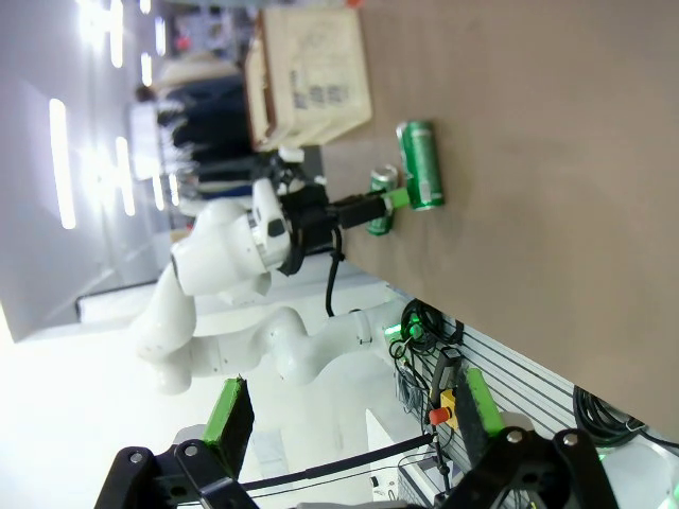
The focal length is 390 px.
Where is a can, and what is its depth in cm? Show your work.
Location: (416, 133)
Edge pixels: (413, 121), (427, 209)
Apparent size = √((427 − 413)² + (209 − 121)²) = 89 px
Actual size ≈ 12.9 cm
Distance = focal length × actual size ÷ apparent size = 390 × 12.9 ÷ 89 = 56.5 cm
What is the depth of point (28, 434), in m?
1.618
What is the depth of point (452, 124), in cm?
49.5
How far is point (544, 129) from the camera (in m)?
0.343
